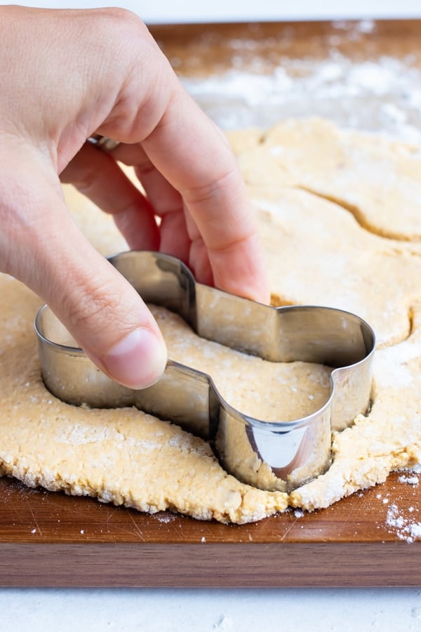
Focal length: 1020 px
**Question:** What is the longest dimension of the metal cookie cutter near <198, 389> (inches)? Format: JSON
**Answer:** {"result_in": 3.5}

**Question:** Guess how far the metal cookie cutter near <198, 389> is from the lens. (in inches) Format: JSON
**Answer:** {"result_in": 9.9}

